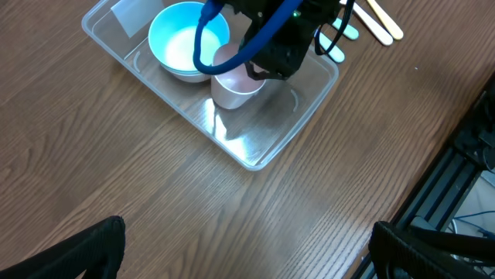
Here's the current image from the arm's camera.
Q1. Figure out the three-component gripper-frame offset to the blue bowl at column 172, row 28. Measure in centimeters. Round it.
A1. Left 12 centimeters, up 6 centimeters, forward 37 centimeters

Q2. How far are the pincers' tips from the container at column 251, row 130 (centimeters)? Round it.
A2. 32 centimeters

